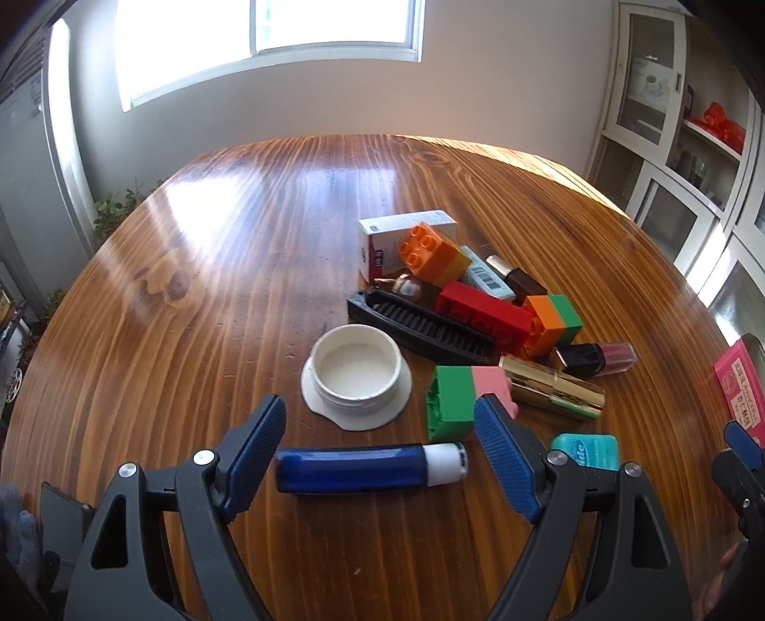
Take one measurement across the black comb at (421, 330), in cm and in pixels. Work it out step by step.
Physical size: about 3.0 cm
Edge pixels: (413, 351), (431, 310)
Size in pixels = sqrt((431 - 413)^2 + (351 - 310)^2) = 45 px
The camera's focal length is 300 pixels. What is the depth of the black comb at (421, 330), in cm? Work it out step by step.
Distance from the camera = focal length * physical size / size in pixels = 300 * 3.0 / 45 = 20.0 cm
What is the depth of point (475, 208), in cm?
34.1
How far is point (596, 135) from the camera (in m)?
0.953
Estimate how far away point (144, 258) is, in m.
0.261
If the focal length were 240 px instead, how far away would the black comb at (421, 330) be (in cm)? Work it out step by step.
Distance from the camera = focal length * physical size / size in pixels = 240 * 3.0 / 45 = 16.0 cm
